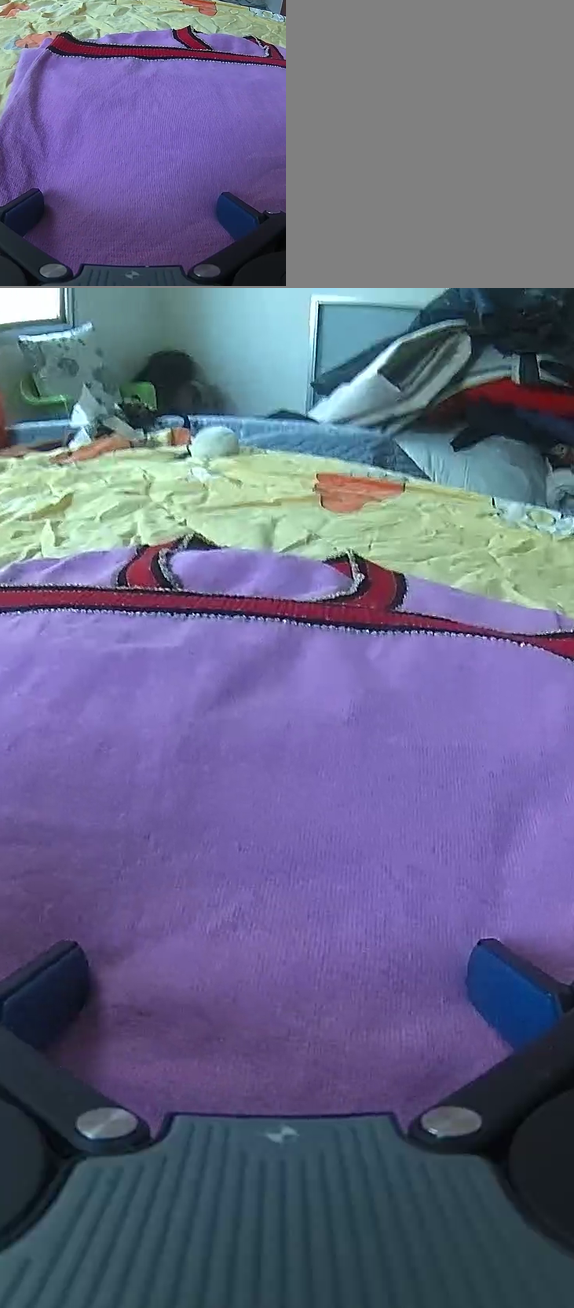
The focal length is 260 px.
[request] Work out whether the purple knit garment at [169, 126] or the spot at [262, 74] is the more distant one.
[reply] spot at [262, 74]
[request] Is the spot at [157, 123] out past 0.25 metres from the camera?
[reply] no
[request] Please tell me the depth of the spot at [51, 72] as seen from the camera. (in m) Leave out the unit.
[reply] 0.224
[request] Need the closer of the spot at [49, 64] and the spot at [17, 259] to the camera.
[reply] spot at [17, 259]
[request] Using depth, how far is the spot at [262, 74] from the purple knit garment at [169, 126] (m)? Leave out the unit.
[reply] 0.147
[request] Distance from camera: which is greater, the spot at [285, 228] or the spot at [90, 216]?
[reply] spot at [90, 216]
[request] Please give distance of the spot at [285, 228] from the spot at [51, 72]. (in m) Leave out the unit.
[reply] 0.219
